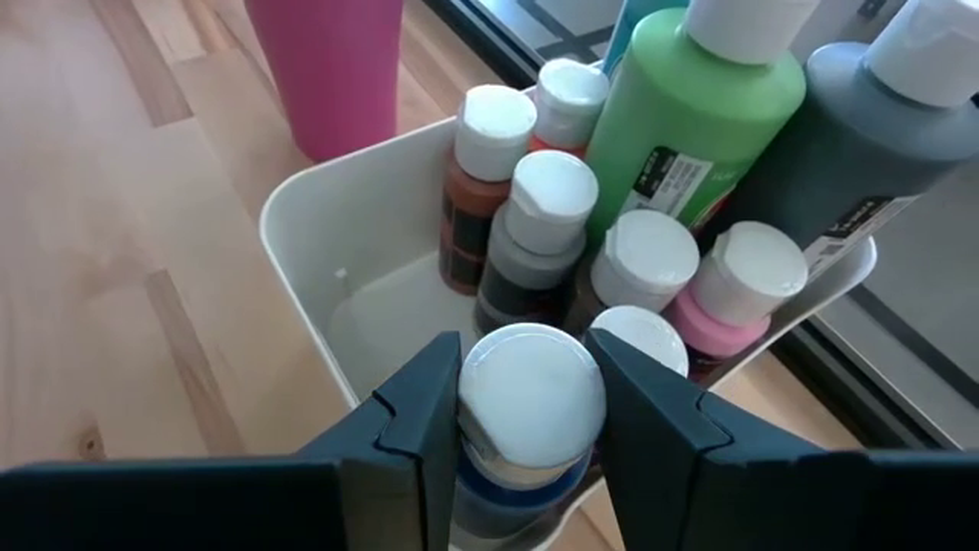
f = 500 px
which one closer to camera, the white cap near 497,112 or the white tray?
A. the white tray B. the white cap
B.
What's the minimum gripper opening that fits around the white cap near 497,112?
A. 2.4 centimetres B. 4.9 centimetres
A.
